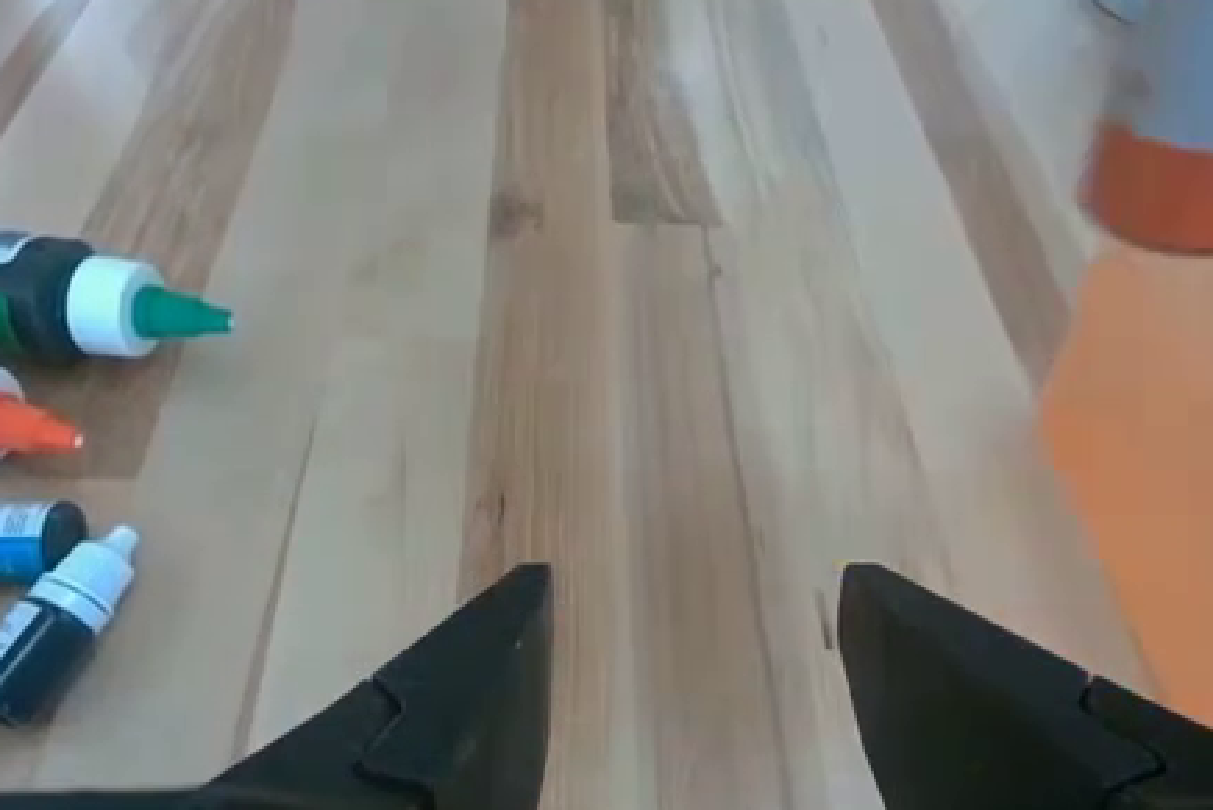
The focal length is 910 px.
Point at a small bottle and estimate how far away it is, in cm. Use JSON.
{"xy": [31, 658], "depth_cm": 19.3}
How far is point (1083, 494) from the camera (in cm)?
25.5
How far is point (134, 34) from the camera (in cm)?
37.2
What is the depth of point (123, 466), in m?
0.242
